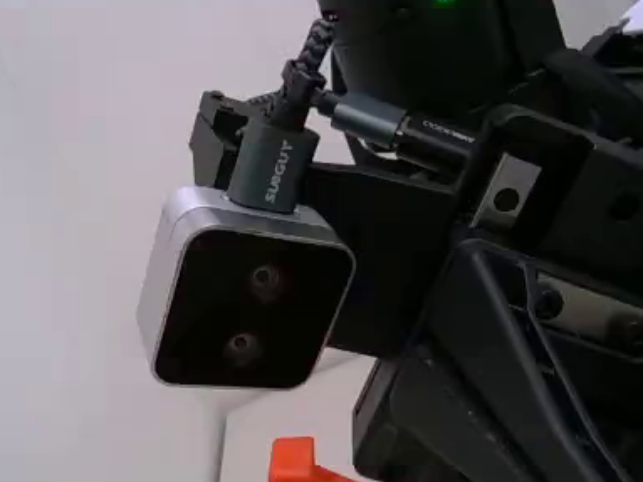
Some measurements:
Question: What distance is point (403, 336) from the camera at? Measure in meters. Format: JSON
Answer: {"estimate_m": 0.167}

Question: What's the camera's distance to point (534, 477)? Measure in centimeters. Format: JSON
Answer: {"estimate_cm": 11.2}

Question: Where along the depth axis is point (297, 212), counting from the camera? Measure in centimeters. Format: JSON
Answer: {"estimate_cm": 15.4}

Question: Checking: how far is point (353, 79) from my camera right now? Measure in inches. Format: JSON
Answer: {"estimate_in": 8.8}

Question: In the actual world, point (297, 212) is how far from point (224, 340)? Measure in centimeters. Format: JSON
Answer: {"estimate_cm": 3.4}

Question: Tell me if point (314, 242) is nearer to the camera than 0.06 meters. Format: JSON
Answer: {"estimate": false}

